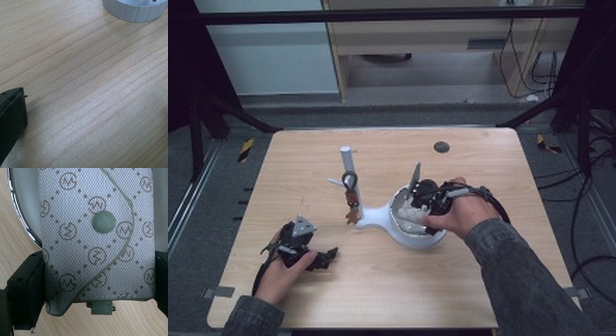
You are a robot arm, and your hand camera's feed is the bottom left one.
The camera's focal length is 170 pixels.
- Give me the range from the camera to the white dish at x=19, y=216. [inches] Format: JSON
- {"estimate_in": 4.6}
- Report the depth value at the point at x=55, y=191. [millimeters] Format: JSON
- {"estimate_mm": 77}
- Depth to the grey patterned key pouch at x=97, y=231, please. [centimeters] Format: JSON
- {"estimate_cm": 7.8}
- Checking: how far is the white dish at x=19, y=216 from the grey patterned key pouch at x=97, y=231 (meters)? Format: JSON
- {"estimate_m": 0.065}
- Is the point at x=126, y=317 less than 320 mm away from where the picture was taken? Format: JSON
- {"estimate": true}
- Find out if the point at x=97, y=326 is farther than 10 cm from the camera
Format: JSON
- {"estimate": true}
